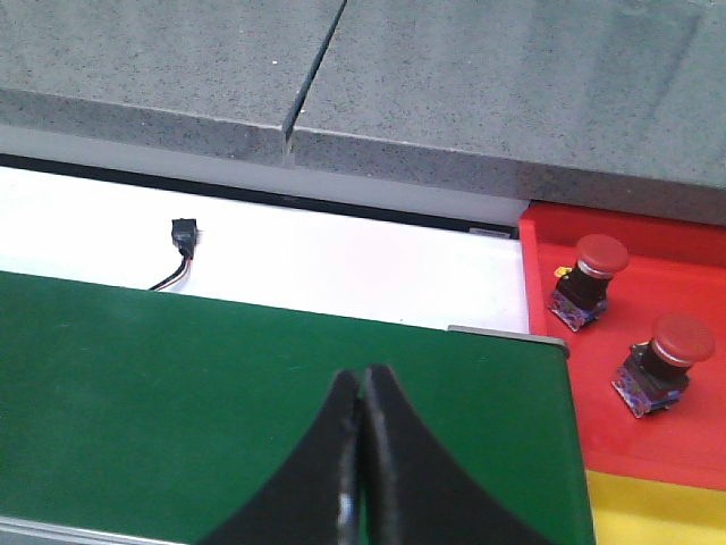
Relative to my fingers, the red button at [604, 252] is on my right.
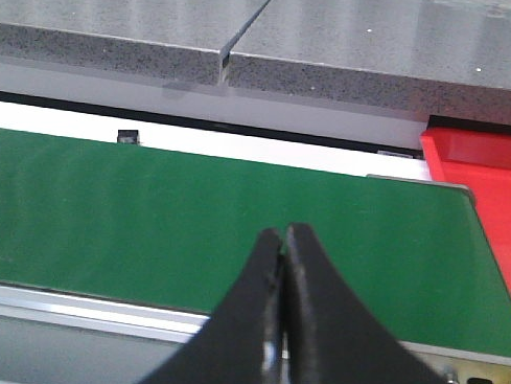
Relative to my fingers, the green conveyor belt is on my left.
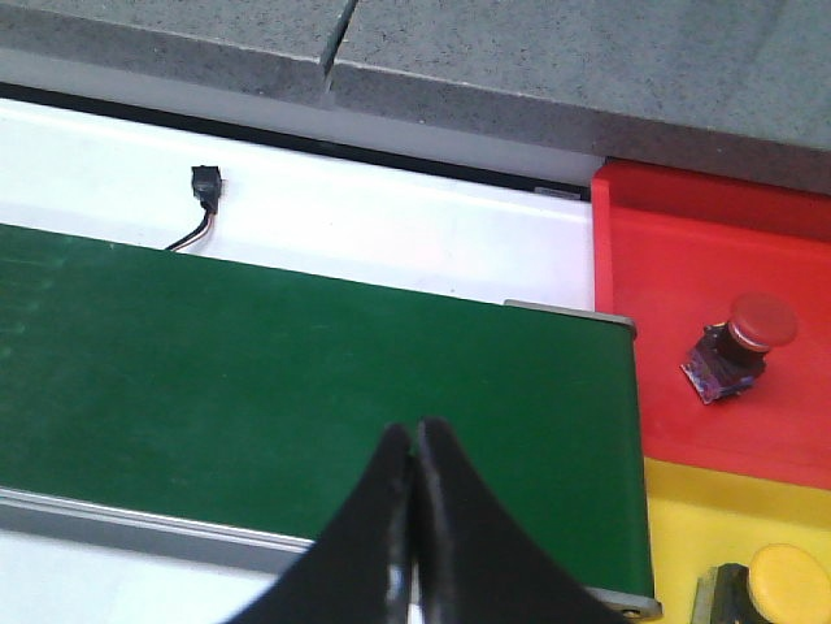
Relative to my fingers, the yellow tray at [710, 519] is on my right.
